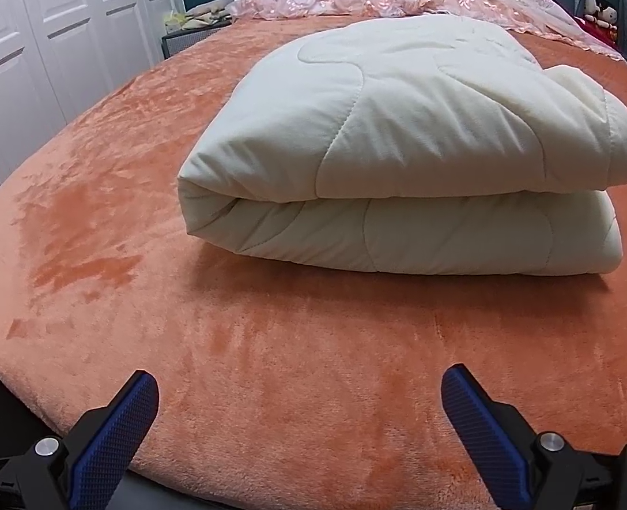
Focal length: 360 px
[request] Can you tell how far the cream quilt seen at (413, 145) is from the camera in centimeters?
[reply] 14.6
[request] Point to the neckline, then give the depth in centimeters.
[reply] no neckline in this image
[request] Let me check the distance from the spot at pixel (210, 141) to the spot at pixel (540, 439). In centimeters, please.
[reply] 17.6
